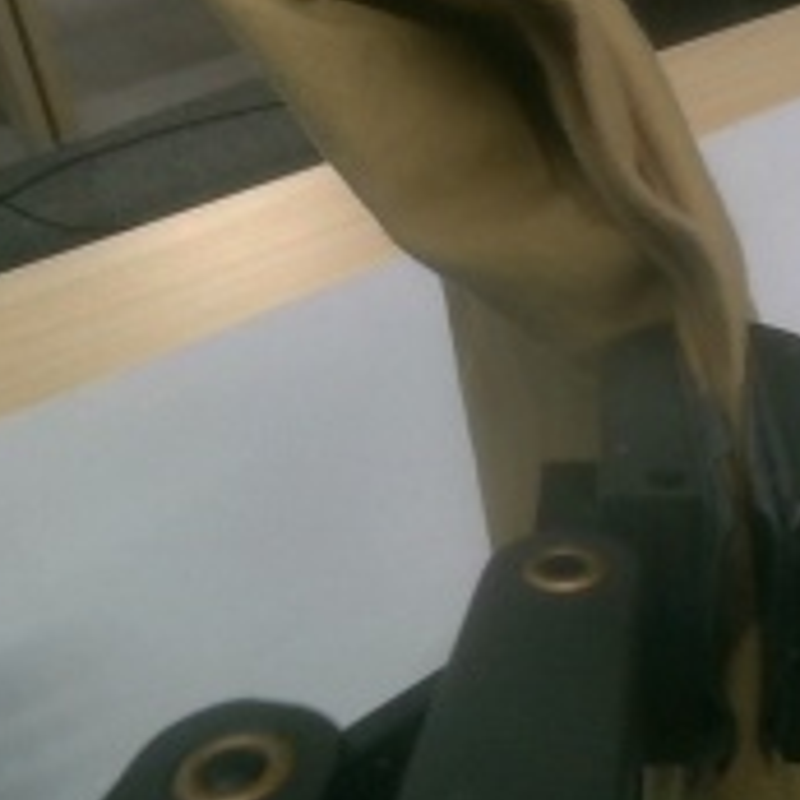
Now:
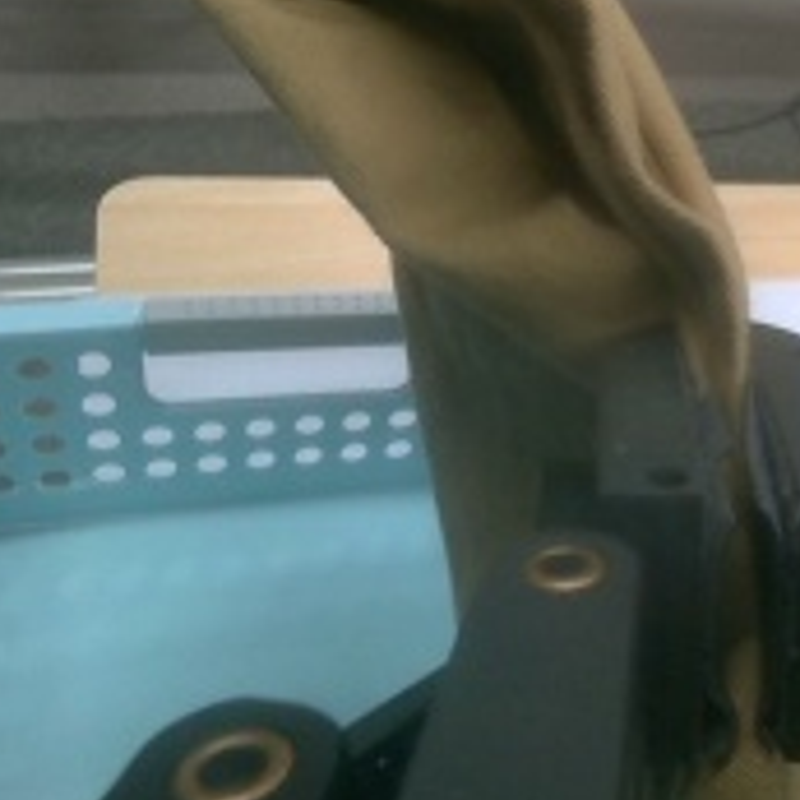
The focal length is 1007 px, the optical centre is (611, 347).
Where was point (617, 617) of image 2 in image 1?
on the gripper
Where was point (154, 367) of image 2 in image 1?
out of view
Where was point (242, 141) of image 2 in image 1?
out of view
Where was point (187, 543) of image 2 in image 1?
out of view
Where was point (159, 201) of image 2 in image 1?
out of view
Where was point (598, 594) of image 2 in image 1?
on the gripper
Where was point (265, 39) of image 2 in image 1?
moved
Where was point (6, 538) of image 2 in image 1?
out of view
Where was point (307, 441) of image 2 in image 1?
out of view
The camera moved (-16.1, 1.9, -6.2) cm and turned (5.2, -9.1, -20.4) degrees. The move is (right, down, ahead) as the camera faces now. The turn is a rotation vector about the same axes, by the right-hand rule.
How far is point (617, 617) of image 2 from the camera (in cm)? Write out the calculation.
Same point in image 1: it moves with the camera, so can't triangulate
Estimated depth ≈ 6.6 cm
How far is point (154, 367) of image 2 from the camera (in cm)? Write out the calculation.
Same point in image 1: out of view, so can't triangulate
Estimated depth ≈ 29.6 cm
